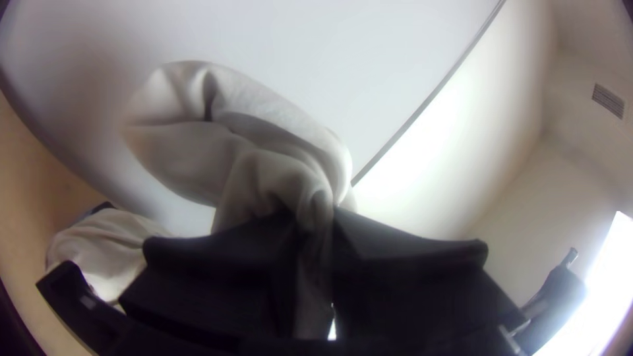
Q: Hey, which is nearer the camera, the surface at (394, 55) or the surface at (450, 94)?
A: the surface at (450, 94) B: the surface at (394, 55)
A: B
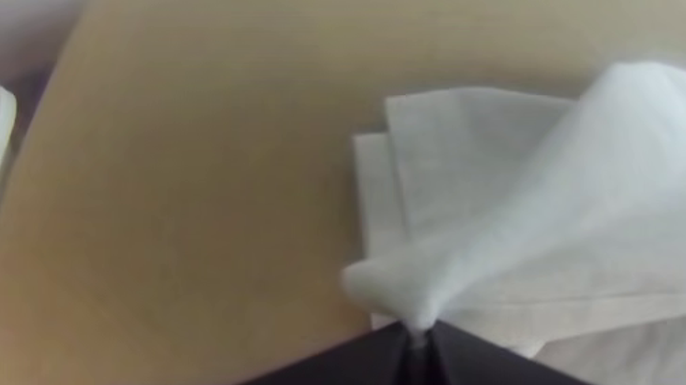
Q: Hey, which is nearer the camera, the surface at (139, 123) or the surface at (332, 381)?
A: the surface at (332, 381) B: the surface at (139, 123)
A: A
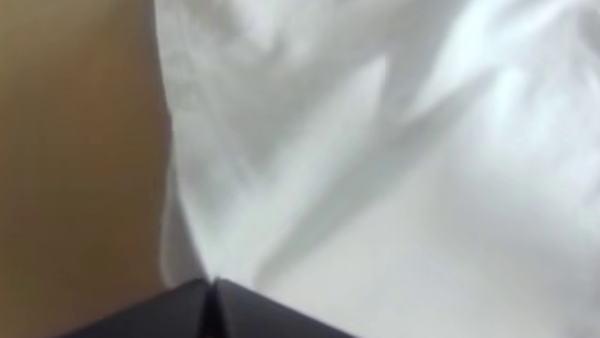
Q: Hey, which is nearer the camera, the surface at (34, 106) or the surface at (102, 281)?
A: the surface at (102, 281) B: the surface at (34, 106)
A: A
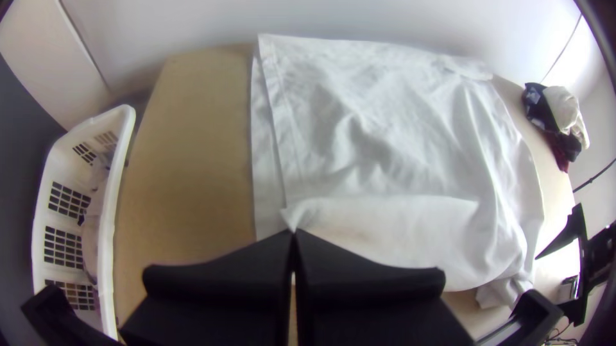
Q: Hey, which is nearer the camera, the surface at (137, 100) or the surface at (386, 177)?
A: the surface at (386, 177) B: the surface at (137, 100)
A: A
